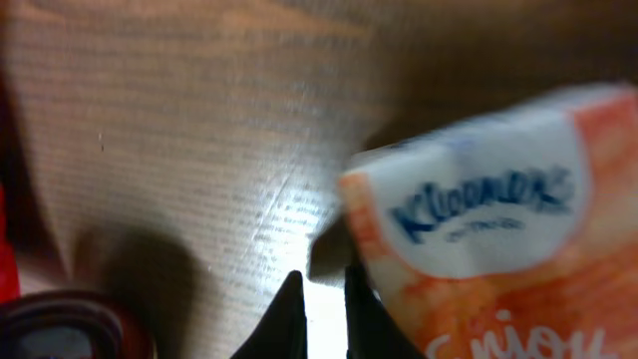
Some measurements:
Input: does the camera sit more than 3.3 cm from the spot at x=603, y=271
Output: yes
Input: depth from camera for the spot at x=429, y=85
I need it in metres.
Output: It's roughly 0.081 m from the lens.
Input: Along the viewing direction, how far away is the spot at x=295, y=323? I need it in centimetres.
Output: The spot at x=295, y=323 sits about 6.5 cm away.
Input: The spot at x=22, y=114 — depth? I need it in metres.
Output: Approximately 0.120 m.
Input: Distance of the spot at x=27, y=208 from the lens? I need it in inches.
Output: The camera is 5.2 in from the spot at x=27, y=208.
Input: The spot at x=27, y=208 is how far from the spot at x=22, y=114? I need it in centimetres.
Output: About 3.9 cm apart.
